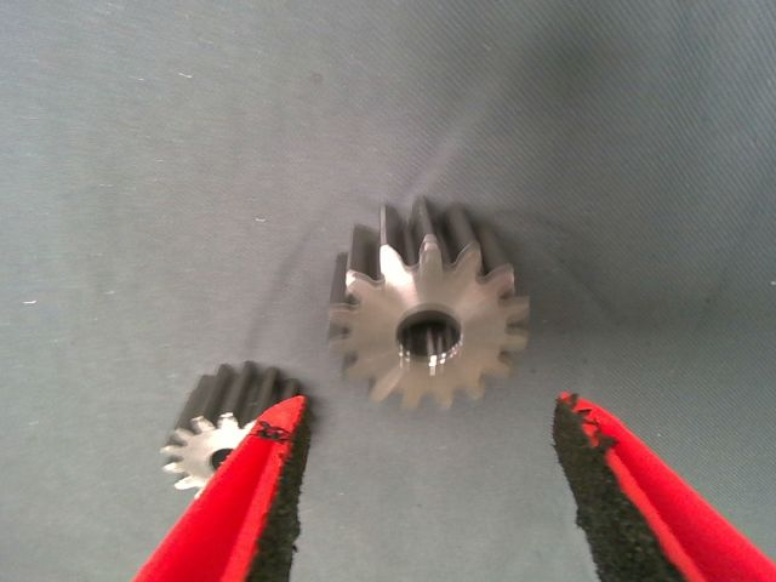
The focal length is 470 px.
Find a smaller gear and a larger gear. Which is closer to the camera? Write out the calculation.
Smaller gear: at (222, 409), depth ≈ 13.6 cm
Larger gear: at (427, 315), depth ≈ 11.5 cm
Comparison: 11.5 < 13.6
Closer: larger gear
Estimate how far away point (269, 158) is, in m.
0.122
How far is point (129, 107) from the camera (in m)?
0.114
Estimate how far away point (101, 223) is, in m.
0.128
